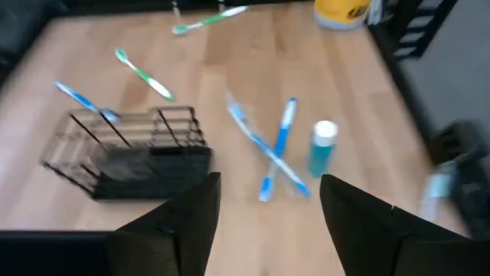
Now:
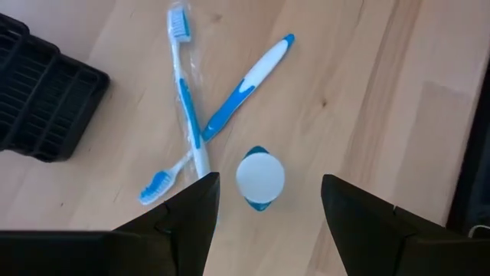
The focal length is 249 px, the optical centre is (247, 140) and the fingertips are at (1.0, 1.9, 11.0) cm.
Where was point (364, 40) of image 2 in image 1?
[328, 87]
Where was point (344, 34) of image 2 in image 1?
[318, 88]
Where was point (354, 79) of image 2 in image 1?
[335, 104]
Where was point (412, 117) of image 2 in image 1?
[373, 110]
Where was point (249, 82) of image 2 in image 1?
[286, 123]
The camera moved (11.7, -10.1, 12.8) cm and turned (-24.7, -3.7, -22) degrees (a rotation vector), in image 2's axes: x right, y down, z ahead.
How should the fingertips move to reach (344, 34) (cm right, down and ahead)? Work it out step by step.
In image 1: (318, 88)
Lens distortion: small
With the camera's turn undone = (318, 88) rotated by (24.7, 3.7, 22) degrees = (391, 0)
Shift in x = 391 - 344 = 47 px
Pixels from centre = 391 - 247 = 144 px
Depth = (focal length · move right - pixels from centre · move ahead) / shift = (249 · 11.7 - 144 · 12.8) / 47 = (2913.3 - 1843.2) / 47 = 1070.1 / 47 = 22.8 cm
Right of the camera ≈ 9.0 cm
Down from the camera ≈ -9.8 cm
Offset = (right, down, depth) - fingertips = (9.0, -9.8, 22.8) - (1.0, 1.9, 11.0) = (8.0, -11.7, 11.8) cm
Between the fingers? no
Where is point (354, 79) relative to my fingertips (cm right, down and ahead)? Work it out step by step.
In image 1: (335, 104)
Lens distortion: small
With the camera's turn undone = (335, 104) rotated by (24.7, 3.7, 22) degrees = (398, 28)
Shift in y = 28 - 79 = -51 px
Pixels from centre = 28 - 140 = -112 px
Depth = (focal length · move down - pixels from centre · move ahead) / shift = (249 · (-10.1) - (-112) · 12.8) / (-51) = (-2514.9 - (-1433.6)) / (-51) = -1081.3 / (-51) = 21.2 cm
Right of the camera = (x - centre x) · depth / focal length = (354 - 247) · 21.2 / 249 = 9.1 cm
Down from the camera = (y - centre y) · depth / focal length = (79 - 140) · 21.2 / 249 = -5.2 cm
Offset = (right, down, depth) - fingertips = (9.1, -5.2, 21.2) - (1.0, 1.9, 11.0) = (8.1, -7.1, 10.2) cm
Between the fingers? no
